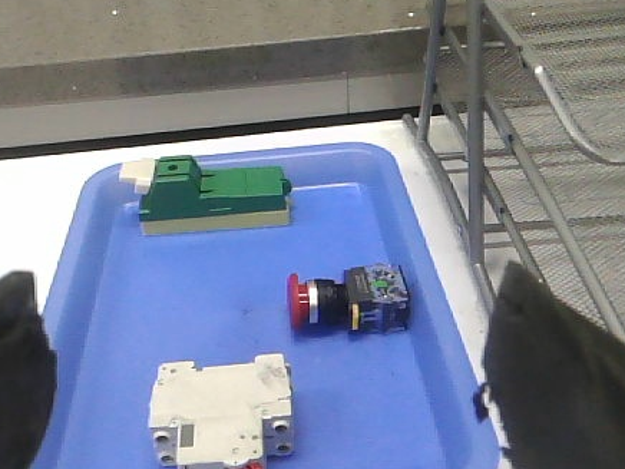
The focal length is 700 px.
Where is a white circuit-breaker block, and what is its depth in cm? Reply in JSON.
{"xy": [220, 418], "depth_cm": 36.9}
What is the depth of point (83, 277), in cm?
50.0
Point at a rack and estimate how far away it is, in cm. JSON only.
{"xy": [598, 138], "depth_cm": 35.5}
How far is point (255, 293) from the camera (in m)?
0.50
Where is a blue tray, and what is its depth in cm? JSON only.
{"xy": [392, 439], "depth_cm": 39.4}
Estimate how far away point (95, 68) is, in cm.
63.5
